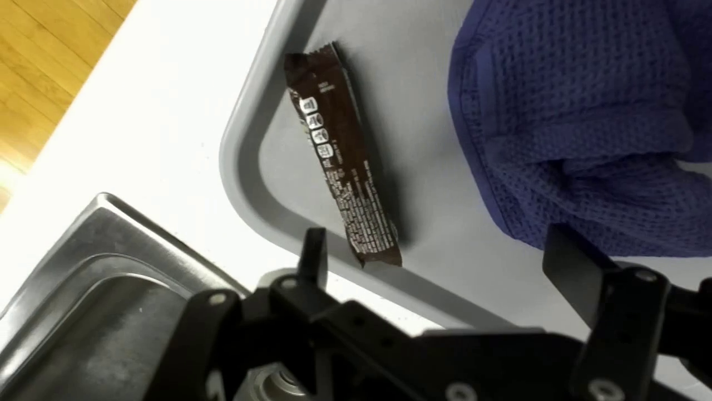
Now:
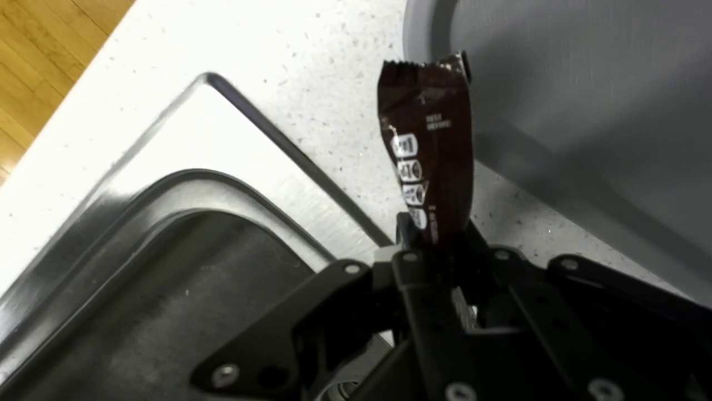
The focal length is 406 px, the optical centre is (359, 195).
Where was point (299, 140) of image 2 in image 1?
[176, 233]
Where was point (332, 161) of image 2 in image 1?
[203, 245]
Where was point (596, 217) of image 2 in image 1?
[372, 282]
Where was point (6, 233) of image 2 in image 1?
out of view
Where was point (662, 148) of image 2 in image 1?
[414, 235]
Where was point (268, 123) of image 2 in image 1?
[151, 223]
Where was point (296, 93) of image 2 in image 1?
[166, 204]
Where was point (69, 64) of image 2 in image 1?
[36, 76]
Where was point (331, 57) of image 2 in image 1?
[185, 181]
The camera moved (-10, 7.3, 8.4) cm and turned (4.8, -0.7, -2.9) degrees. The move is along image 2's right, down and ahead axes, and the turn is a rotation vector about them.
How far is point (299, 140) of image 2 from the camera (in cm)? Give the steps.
In image 1: (176, 233)
Lens distortion: small
With the camera's turn undone = (176, 233) rotated by (-4.8, 0.7, 2.9) degrees = (178, 258)
Parallax in x = 178 - 299 = -121 px
Pixels from centre = 178 - 359 = -181 px
Depth = (focal length × move right - pixels from centre × move ahead) / parallax = (406 × (-10) - (-181) × 8.4) / (-121) = (-4060 - (-1520.4)) / (-121) = -2539.6 / (-121) = 21.0 cm
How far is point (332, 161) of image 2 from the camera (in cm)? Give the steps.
In image 1: (203, 245)
Lens distortion: small
With the camera's turn undone = (203, 245) rotated by (-4.8, 0.7, 2.9) degrees = (203, 272)
Parallax in x = 203 - 332 = -129 px
Pixels from centre = 203 - 359 = -156 px
Depth = (focal length × move right - pixels from centre × move ahead) / parallax = (406 × (-10) - (-156) × 8.4) / (-129) = (-4060 - (-1310.4)) / (-129) = -2749.6 / (-129) = 21.3 cm
